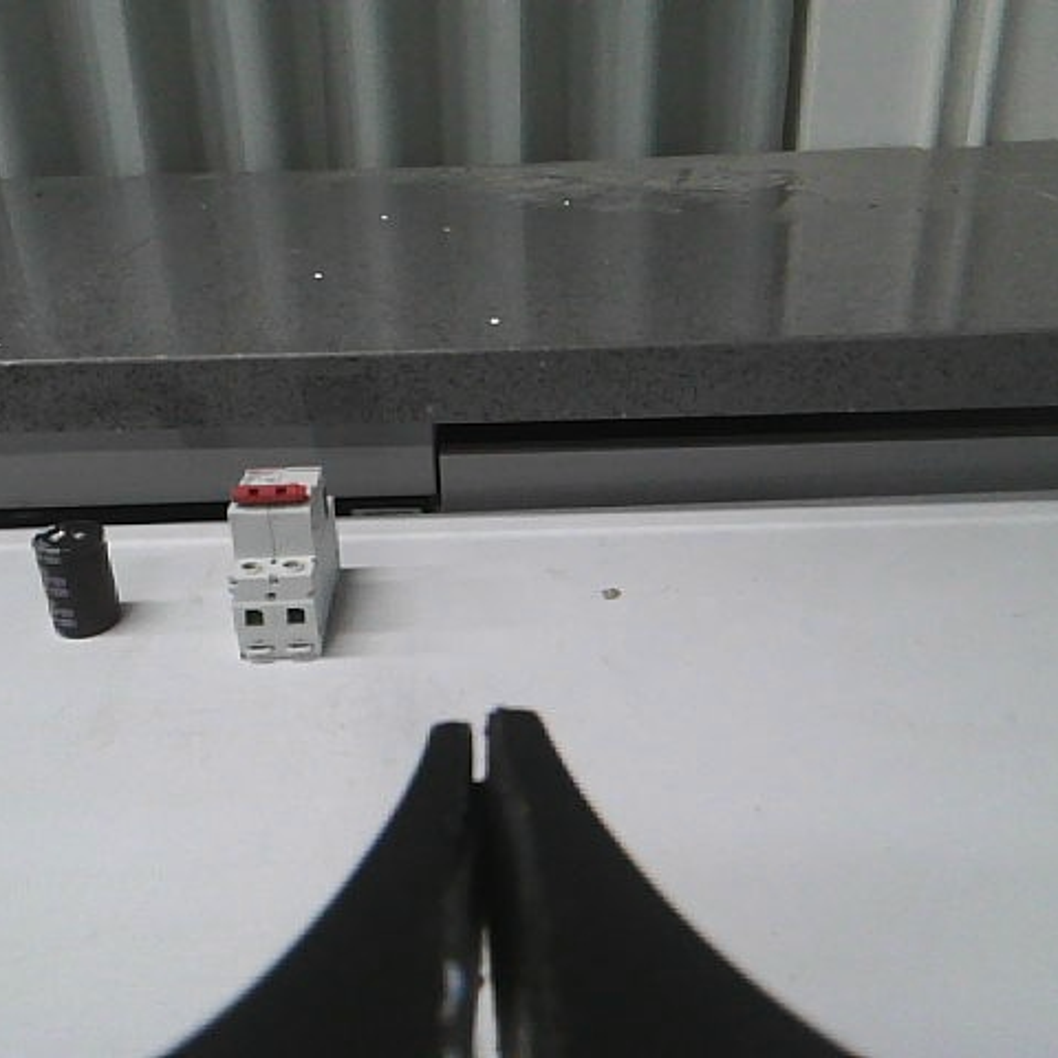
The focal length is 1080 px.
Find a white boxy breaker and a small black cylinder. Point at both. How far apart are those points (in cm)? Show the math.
White boxy breaker: pixel (281, 512), depth ~ 45.6 cm
Small black cylinder: pixel (71, 552), depth ~ 47.9 cm
Offset in the image plane ~ 9.7 cm
Depth offset = 47.9 - 45.6 = 2.3 cm
Straight-line distance = sqrt(offset in the image plane**2 + depth offset**2) = sqrt(9.7**2 + 2.3**2) = 10.0 cm
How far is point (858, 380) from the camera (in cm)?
54.6
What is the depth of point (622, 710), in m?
0.432
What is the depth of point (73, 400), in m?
0.546
